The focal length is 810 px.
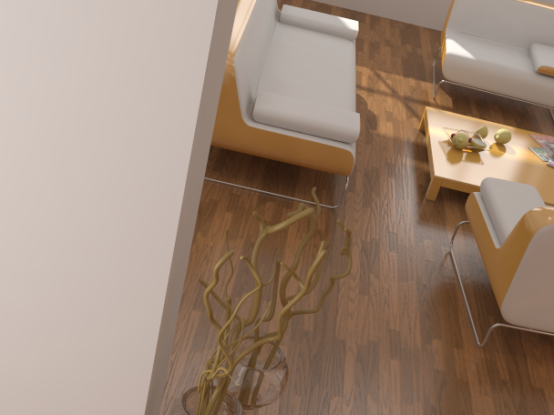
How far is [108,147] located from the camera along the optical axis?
162 cm

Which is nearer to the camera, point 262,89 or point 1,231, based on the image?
point 1,231

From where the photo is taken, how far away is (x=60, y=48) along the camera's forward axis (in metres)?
1.53

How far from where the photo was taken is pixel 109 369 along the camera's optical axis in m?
1.90

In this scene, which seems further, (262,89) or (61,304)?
(262,89)

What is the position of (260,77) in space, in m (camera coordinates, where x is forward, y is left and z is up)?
(4.45, 0.09, 0.71)

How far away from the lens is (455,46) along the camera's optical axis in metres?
5.79

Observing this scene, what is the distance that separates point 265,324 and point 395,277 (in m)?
0.79

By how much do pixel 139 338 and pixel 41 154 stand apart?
0.49 metres

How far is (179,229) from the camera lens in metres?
1.73

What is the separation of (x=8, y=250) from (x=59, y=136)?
0.32 metres

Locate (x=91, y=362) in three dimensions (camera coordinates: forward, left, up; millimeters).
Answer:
(1897, 441, -369)

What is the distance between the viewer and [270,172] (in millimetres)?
4312

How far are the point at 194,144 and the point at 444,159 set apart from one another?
10.3ft

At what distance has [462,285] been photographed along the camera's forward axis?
147 inches

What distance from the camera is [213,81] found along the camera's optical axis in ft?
5.58

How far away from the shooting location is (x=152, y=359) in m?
1.87

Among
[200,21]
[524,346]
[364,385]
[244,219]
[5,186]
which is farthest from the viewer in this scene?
[244,219]

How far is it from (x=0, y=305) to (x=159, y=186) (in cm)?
52

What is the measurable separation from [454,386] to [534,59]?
336 centimetres

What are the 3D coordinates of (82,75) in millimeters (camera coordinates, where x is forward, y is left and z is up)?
(1547, 374, 255)

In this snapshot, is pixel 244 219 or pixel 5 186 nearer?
pixel 5 186

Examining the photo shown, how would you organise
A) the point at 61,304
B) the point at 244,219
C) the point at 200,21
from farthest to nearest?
1. the point at 244,219
2. the point at 61,304
3. the point at 200,21
